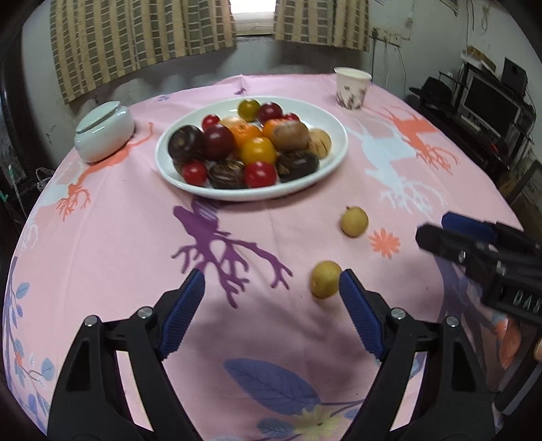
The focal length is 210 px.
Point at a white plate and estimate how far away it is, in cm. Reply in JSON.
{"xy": [317, 118], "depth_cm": 29.6}
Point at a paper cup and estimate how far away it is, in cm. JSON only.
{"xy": [352, 81], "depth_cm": 29.7}
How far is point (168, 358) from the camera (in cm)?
11.7
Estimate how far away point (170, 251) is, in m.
0.176
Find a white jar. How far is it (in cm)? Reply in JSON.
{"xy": [108, 126], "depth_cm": 26.1}
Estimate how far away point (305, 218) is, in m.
0.199
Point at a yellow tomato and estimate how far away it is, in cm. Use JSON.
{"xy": [258, 149], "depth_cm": 20.2}
